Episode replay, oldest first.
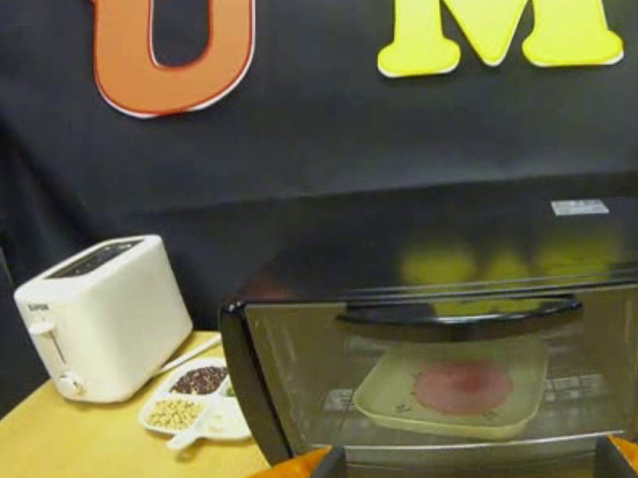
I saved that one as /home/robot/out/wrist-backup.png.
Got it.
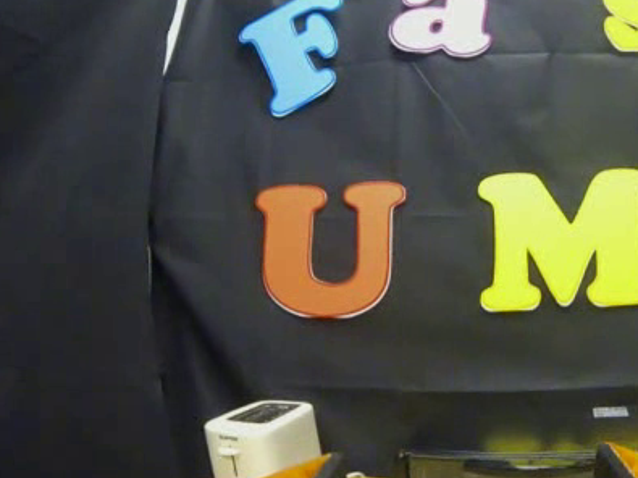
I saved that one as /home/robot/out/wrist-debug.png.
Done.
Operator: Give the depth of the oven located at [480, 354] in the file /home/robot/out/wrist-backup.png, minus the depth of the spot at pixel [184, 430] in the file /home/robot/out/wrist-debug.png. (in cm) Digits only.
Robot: -74.6
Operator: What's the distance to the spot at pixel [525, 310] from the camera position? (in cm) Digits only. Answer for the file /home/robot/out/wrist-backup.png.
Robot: 25.6
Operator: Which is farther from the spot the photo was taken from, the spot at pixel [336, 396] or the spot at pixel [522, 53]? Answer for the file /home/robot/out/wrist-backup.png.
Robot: spot at pixel [522, 53]
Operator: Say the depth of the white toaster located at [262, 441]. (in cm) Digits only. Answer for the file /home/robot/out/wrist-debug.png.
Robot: 70.0
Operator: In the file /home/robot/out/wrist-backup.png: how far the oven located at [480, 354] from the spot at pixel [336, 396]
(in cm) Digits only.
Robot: 10.1
